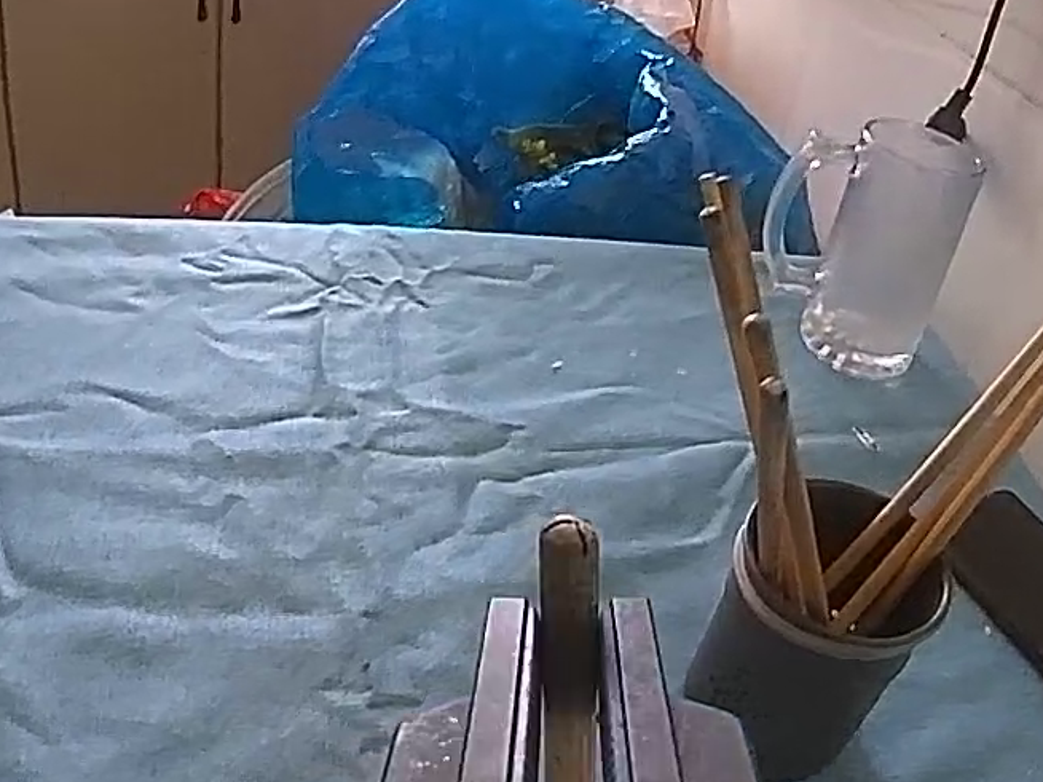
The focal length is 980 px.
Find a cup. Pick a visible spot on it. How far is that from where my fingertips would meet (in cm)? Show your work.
Where the fingertips would meet: pixel (569, 630), depth: about 13.1 cm
Cup: pixel (911, 187), depth: about 54.2 cm
Ahead = object depth - fingertip depth = 54.2 - 13.1 = 41.1 cm
Right of the fingertips: about 19.9 cm
Down from the fingertips: about -14.4 cm
Straight-line distance = sqrt(ahead^2 + right^2 + down^2) = sqrt(41.1^2 + 19.9^2 + (-14.4)^2) = 47.9 cm
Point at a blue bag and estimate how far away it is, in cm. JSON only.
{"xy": [574, 123], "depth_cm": 93.4}
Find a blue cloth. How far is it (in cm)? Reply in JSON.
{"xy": [122, 541], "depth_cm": 40.1}
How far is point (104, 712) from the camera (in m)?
0.33
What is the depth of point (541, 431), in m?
0.52
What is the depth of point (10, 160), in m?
1.43
